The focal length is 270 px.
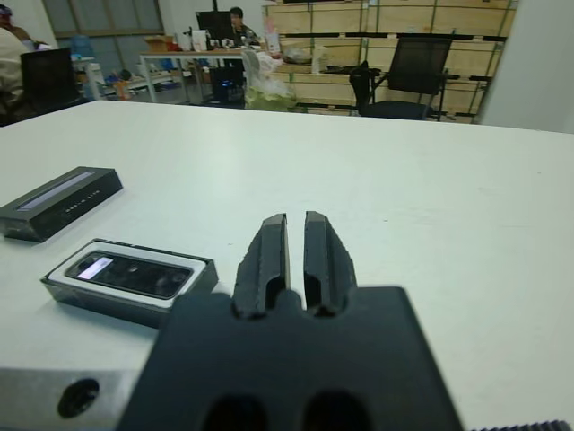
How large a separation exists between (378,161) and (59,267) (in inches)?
14.74

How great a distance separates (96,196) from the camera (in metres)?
0.293

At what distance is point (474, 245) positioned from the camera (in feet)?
0.755

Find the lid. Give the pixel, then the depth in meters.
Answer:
(57, 202), 0.253 meters

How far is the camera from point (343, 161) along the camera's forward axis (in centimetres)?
39.2

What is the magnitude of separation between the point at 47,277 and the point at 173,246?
0.085m

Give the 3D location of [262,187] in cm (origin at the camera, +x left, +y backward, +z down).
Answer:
(4.2, -32.7, -5.3)

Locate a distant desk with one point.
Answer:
(206, 53)

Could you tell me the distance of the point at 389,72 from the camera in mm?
2070

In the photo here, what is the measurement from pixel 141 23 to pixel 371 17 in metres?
3.657

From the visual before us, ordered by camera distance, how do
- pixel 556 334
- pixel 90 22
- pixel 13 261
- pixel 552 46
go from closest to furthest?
pixel 556 334
pixel 13 261
pixel 552 46
pixel 90 22

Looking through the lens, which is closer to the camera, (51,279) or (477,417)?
(477,417)

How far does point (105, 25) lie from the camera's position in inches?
136.09

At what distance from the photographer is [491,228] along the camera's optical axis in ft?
0.818

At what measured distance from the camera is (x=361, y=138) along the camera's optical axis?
1.559ft

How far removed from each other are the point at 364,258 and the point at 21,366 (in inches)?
9.20

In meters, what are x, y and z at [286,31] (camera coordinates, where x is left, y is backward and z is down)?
(0.095, -2.552, -1.912)

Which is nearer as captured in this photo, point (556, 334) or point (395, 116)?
point (556, 334)

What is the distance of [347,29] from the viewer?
229.9 cm

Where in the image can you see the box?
[179, 293]
